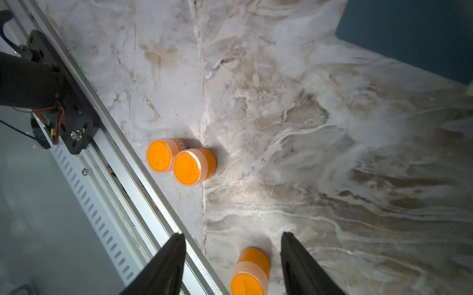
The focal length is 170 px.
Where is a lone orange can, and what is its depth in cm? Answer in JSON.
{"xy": [252, 271], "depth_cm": 14.5}
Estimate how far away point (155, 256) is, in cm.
7.4
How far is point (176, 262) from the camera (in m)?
0.08
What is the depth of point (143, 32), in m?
0.21
